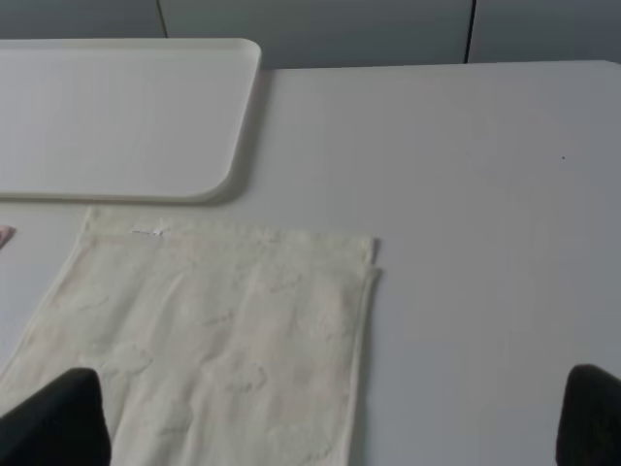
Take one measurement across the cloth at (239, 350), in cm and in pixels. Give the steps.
True size ≈ 24.7 cm
Edge pixels: (28, 326), (358, 365)
Apparent size = sqrt((358 - 28)^2 + (365 - 326)^2) = 332 px
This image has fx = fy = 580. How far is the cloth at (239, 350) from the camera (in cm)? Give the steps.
Depth = focal length * true size / apparent size = 580 * 24.7 / 332 = 43.2 cm
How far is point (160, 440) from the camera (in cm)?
37.0
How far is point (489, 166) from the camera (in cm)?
52.9
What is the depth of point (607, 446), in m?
0.101
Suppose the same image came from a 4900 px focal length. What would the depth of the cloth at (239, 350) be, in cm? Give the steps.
Depth = focal length * true size / apparent size = 4900 * 24.7 / 332 = 364.5 cm
